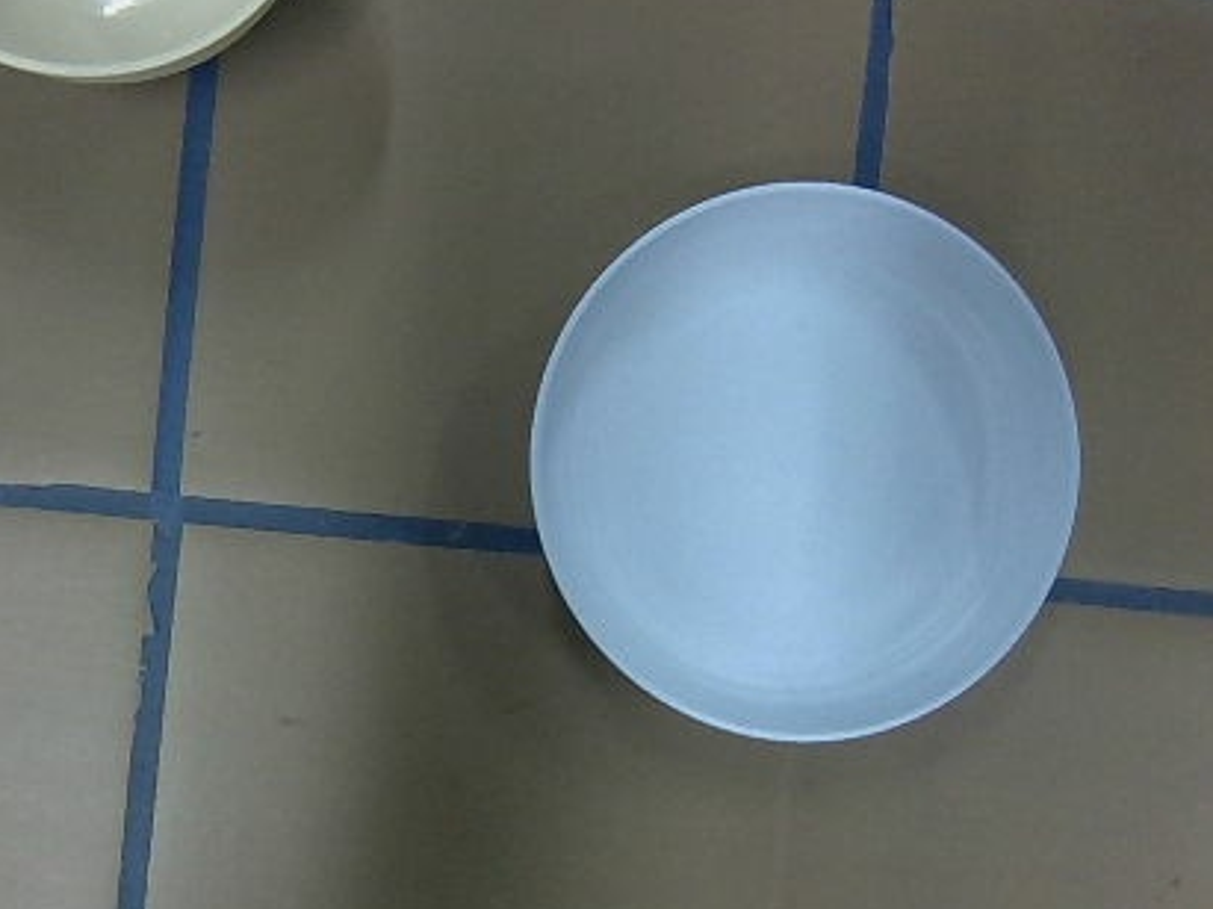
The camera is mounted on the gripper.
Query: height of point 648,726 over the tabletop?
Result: about 0.0 cm
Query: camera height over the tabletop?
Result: about 51.0 cm
